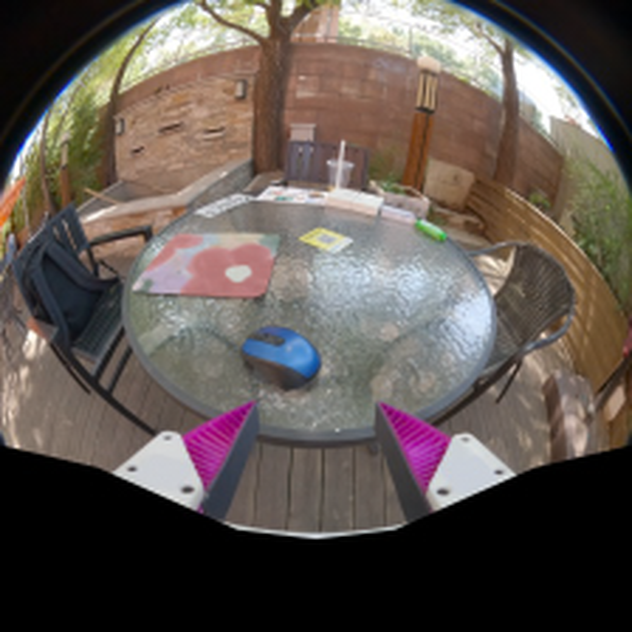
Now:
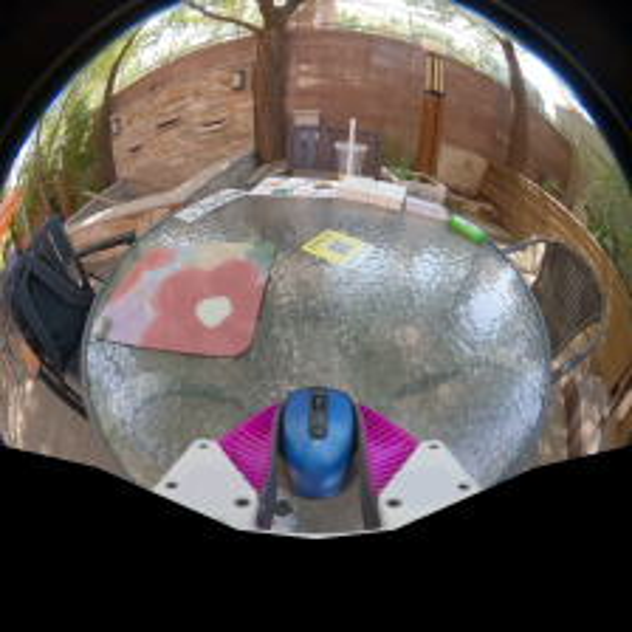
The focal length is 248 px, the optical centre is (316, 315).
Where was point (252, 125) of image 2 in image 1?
[251, 135]
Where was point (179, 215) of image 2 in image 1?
[199, 212]
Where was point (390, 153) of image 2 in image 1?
[380, 167]
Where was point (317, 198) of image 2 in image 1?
[311, 205]
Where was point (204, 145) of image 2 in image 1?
[204, 152]
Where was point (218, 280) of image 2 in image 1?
[240, 256]
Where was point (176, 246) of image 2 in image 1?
[202, 233]
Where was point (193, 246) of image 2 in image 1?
[216, 234]
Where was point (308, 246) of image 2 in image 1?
[304, 238]
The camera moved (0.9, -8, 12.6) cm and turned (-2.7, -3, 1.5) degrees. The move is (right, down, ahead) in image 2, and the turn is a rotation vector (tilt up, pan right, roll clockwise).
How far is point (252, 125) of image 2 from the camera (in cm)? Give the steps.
Match in image 1: (251, 135)
Lens distortion: too large to triangulate
Depth by eye: about 233.1 cm
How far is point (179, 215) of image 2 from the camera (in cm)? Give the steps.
Match in image 1: (199, 212)
Lens distortion: too large to triangulate
Depth by eye: about 46.7 cm
